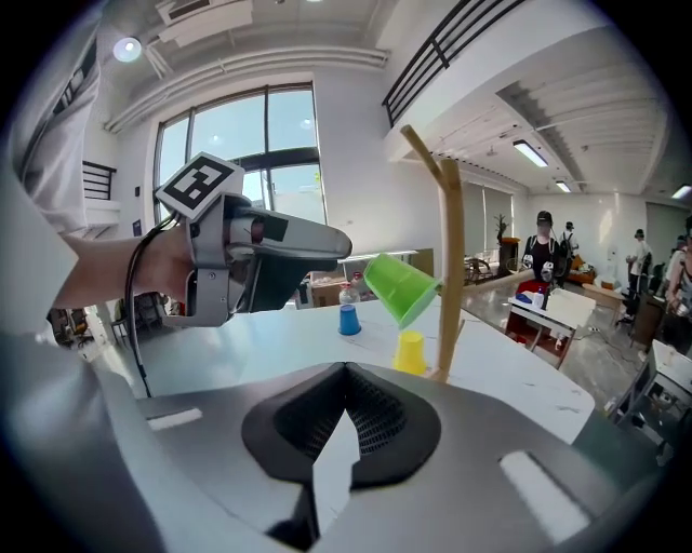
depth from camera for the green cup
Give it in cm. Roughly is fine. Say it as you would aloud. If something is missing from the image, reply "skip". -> seventeen centimetres
